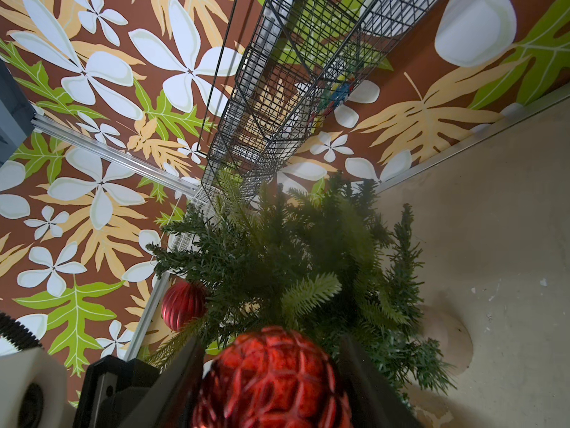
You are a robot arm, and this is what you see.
[request] By how much does the camera's distance to point x=320, y=169 exceed its distance to point x=505, y=136?
A) 80 mm B) 460 mm C) 257 mm D) 144 mm
[reply] C) 257 mm
[request] Is point x=394, y=347 nearer than 80 mm to the camera or not?
A) No B) Yes
[reply] A) No
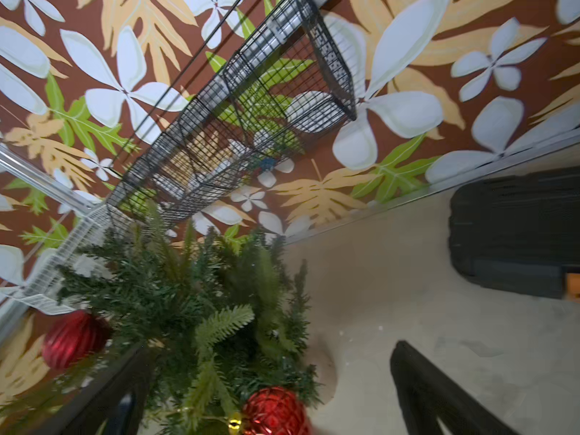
[request] By how much does the camera's distance to point x=392, y=251 exceed its distance to point x=266, y=20?
A) 85 mm B) 44 mm C) 163 mm
[reply] C) 163 mm
[request] Is point x=29, y=289 nearer than 310 mm to the camera or not?
A) Yes B) No
[reply] B) No
